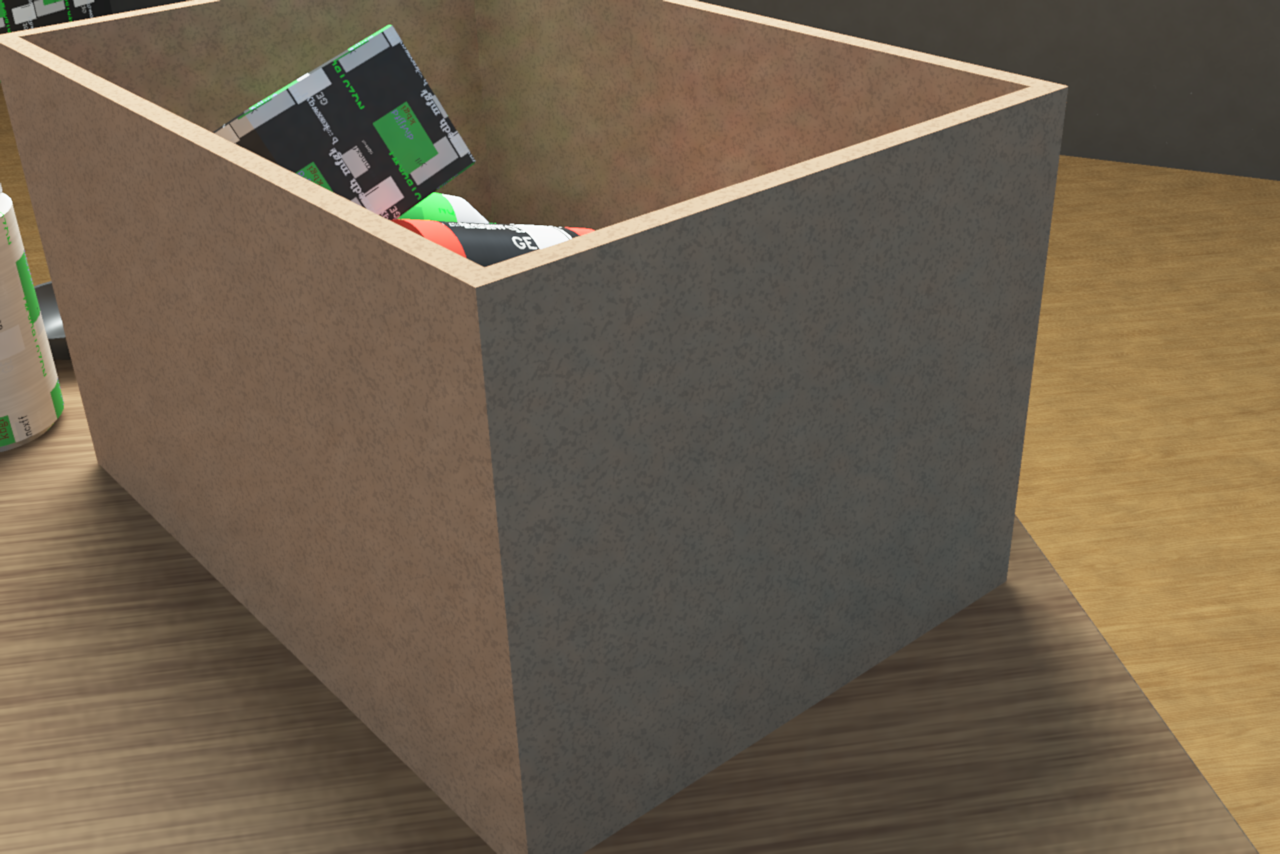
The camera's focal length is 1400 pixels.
distance from camera to the point at (545, 253)?
Answer:
38.2 cm
depth of the point at (1118, 275)
Answer:
286.4 cm
distance camera the point at (117, 408)
Answer:
66.3 cm
depth of the point at (451, 256)
Answer:
38.2 cm
